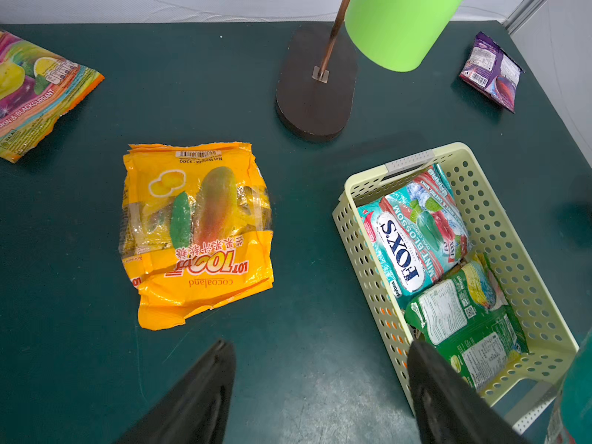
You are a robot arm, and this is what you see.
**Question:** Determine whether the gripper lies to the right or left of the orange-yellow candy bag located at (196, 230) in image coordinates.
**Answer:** Right.

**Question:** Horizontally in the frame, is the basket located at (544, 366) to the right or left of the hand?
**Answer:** Right.

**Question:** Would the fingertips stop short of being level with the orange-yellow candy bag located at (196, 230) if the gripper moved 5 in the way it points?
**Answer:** Yes.

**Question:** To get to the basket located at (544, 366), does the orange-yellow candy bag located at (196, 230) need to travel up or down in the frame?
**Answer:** Down.

